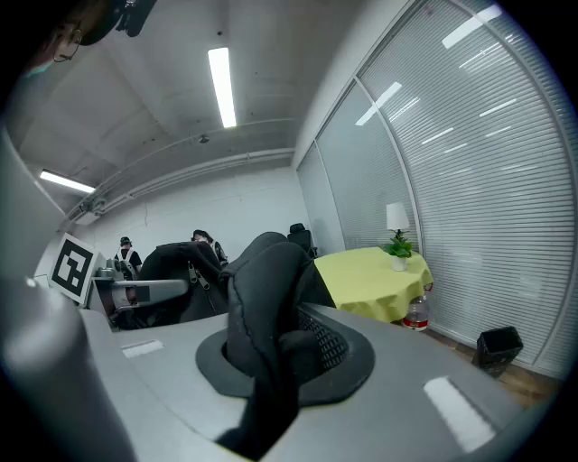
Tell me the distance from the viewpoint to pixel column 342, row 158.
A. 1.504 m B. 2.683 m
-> A
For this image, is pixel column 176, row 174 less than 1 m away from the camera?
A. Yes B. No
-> B
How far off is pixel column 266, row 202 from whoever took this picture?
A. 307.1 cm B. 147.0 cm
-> A
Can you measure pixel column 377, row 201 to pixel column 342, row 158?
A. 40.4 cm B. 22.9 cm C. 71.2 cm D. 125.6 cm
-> C
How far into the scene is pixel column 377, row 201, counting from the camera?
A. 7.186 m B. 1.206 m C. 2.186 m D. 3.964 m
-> B
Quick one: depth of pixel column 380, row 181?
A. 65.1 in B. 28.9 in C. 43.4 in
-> C
